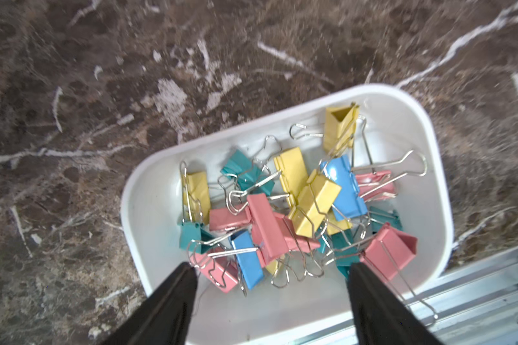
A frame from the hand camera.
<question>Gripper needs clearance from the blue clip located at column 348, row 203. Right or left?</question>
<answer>Left</answer>
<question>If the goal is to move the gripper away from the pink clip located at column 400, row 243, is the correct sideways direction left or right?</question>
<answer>Left</answer>
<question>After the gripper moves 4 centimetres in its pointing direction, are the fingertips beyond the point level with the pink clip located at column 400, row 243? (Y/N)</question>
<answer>N</answer>
